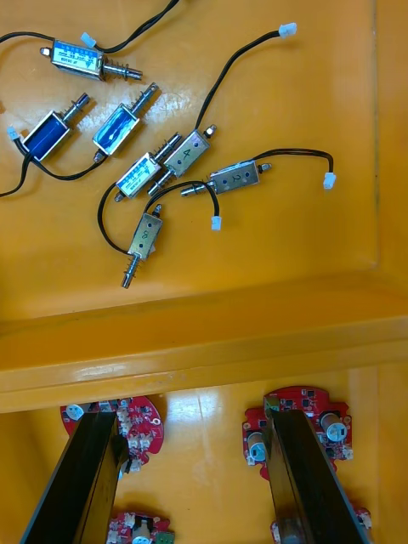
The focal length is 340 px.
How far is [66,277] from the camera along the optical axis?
0.823 feet

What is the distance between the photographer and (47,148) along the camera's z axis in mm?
210

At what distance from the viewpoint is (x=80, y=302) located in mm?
256

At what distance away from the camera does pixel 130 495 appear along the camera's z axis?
313mm

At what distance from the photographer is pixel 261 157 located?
0.22m

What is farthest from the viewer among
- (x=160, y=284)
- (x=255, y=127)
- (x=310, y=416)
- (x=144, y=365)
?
(x=310, y=416)

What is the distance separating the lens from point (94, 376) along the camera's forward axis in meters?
0.20

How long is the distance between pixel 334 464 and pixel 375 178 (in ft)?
0.82

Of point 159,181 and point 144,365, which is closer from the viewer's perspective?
point 144,365

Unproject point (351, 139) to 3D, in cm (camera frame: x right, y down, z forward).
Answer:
(10.3, -8.2, 21.9)

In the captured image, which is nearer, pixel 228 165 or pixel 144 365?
pixel 144 365

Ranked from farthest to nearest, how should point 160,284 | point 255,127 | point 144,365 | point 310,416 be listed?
point 310,416 → point 160,284 → point 255,127 → point 144,365

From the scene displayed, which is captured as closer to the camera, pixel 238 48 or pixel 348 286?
pixel 238 48

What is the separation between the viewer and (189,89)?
8.36 inches

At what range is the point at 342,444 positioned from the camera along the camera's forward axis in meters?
0.28

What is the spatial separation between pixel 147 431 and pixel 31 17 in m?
0.30

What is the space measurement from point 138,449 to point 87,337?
123 millimetres

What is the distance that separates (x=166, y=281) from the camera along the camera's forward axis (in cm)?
25.0

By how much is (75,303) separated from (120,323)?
0.05 meters

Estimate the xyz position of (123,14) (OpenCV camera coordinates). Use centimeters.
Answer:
(-4.4, -15.2, 20.1)

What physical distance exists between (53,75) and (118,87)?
1.66 inches

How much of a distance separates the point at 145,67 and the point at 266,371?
0.663 ft

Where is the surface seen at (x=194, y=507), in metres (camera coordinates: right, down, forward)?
(-0.002, 0.233, 0.315)
